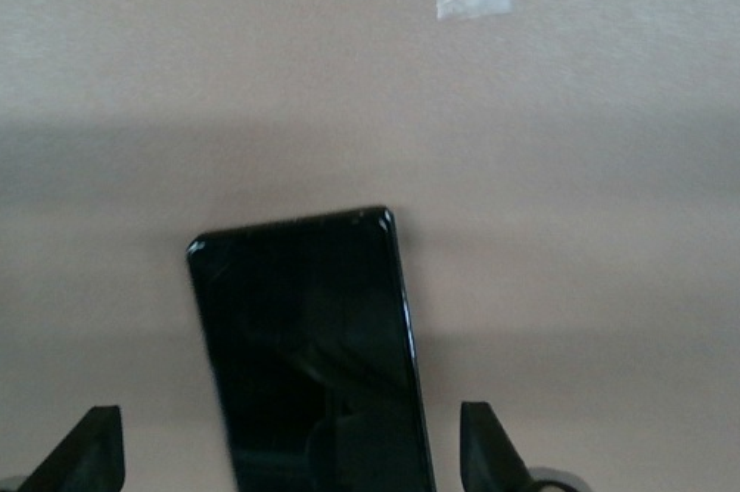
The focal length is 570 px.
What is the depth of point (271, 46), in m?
0.18
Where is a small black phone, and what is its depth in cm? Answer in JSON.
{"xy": [301, 296], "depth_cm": 19.1}
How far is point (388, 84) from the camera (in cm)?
18.6
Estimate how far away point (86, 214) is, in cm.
19.7
